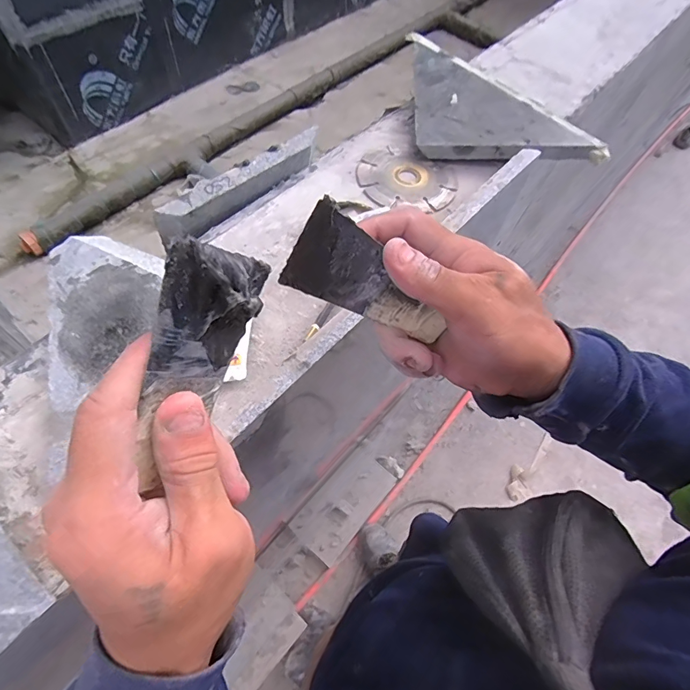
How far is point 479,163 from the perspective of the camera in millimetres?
477

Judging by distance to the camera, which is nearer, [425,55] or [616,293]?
[425,55]

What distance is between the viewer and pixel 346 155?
0.479 m

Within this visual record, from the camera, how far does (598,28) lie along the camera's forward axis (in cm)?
66.1

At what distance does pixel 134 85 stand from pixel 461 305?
2420 mm

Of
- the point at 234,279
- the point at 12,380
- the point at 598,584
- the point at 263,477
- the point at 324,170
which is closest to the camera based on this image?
the point at 234,279

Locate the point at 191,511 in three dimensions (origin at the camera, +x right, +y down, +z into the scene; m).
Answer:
(-0.056, 0.061, 0.156)

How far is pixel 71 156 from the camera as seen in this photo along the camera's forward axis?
195.0 cm

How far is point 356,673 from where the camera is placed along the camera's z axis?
14.98 inches

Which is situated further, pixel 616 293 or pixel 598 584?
pixel 616 293

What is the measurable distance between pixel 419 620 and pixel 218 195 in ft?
1.344

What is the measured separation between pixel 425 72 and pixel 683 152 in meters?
2.401

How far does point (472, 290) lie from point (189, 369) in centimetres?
13.8

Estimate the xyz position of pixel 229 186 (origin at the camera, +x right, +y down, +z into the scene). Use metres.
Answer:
(-0.108, -0.149, 0.401)

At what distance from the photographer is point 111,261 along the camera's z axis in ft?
1.163

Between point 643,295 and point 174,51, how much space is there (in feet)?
7.993

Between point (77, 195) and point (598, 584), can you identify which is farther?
point (77, 195)

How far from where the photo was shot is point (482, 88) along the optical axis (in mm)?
492

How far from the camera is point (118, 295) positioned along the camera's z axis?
339mm

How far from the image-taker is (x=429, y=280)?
0.216 metres

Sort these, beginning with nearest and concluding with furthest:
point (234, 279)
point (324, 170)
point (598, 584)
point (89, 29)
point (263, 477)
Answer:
point (234, 279), point (598, 584), point (324, 170), point (263, 477), point (89, 29)

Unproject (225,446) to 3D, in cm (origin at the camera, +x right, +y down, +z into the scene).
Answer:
(-5.4, 4.6, 19.3)

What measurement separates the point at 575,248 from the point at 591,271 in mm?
121
